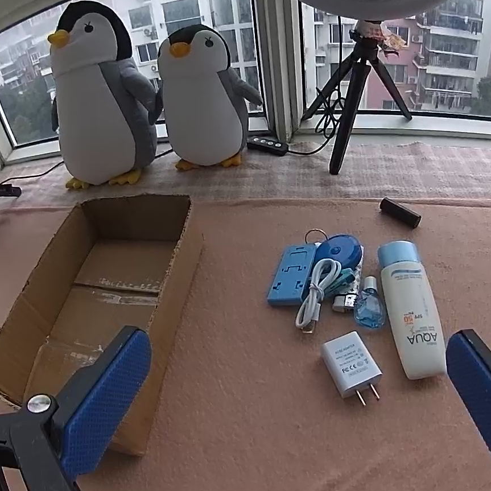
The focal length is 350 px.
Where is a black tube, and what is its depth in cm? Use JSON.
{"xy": [401, 213], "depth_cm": 40.7}
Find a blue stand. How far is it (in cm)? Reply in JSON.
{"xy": [288, 276], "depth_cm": 34.9}
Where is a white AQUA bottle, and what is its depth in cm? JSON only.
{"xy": [412, 312], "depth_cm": 29.2}
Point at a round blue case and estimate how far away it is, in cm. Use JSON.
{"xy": [341, 252], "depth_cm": 35.3}
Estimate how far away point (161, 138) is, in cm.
59.3
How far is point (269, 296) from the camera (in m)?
0.34
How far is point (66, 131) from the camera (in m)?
0.45
